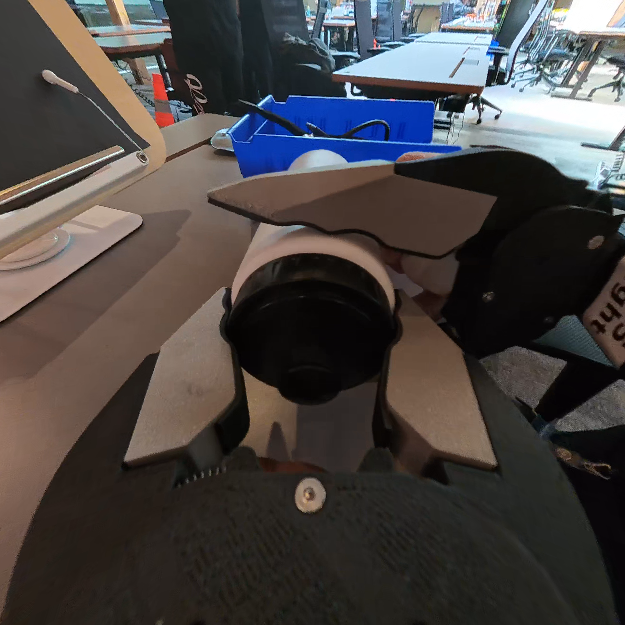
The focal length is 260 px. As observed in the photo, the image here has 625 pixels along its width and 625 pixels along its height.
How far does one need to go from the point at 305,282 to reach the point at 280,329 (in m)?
0.019

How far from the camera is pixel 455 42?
8.638 feet

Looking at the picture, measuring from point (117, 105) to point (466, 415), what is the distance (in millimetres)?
442

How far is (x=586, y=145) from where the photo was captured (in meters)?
2.803

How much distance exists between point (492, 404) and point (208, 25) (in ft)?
6.439

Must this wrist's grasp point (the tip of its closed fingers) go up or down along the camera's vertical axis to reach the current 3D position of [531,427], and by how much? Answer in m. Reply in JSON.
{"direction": "down", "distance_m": 0.044}

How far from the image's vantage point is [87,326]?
0.255 m

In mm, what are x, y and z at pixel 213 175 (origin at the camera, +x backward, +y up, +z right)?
(-483, 252, -183)

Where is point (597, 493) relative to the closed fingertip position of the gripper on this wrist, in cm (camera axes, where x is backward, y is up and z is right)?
(-6.0, -16.1, 23.1)

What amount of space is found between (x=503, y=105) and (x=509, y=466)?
18.149 feet

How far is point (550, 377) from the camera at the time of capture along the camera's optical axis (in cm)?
105.6

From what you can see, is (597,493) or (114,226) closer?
(597,493)

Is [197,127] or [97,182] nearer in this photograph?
[97,182]

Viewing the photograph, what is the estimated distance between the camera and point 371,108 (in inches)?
17.31

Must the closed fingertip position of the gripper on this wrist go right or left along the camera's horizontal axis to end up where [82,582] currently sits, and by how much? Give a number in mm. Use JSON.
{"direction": "left", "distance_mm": 35}

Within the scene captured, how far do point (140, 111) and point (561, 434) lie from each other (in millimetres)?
624

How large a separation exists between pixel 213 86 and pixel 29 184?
175.0 cm

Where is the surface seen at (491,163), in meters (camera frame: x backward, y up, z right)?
(-0.088, 0.050, 0.060)

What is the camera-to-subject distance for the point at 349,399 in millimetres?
210

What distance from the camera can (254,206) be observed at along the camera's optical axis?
0.300 feet

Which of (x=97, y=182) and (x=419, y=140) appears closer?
(x=97, y=182)

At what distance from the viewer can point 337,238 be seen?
0.331 feet

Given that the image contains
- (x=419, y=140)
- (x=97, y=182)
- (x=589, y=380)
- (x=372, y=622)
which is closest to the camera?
(x=372, y=622)

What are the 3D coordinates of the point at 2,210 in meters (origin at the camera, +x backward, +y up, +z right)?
(-0.211, 0.082, -0.249)

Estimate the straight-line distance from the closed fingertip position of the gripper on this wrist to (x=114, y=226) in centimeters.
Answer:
36.1

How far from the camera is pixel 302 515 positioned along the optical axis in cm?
4.7

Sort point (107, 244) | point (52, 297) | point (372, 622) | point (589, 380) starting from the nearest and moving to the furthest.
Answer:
point (372, 622), point (52, 297), point (107, 244), point (589, 380)
